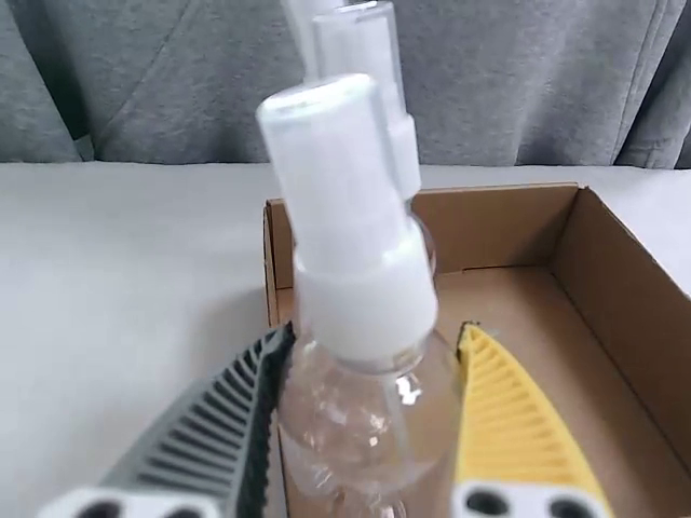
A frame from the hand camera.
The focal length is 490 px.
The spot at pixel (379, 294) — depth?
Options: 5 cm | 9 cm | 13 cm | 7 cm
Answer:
9 cm
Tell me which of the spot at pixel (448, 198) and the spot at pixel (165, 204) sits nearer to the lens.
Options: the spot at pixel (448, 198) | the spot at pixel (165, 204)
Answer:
the spot at pixel (448, 198)
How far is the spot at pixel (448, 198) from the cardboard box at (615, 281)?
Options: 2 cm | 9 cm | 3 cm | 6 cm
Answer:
9 cm
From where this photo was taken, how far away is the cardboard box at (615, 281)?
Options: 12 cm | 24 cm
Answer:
24 cm
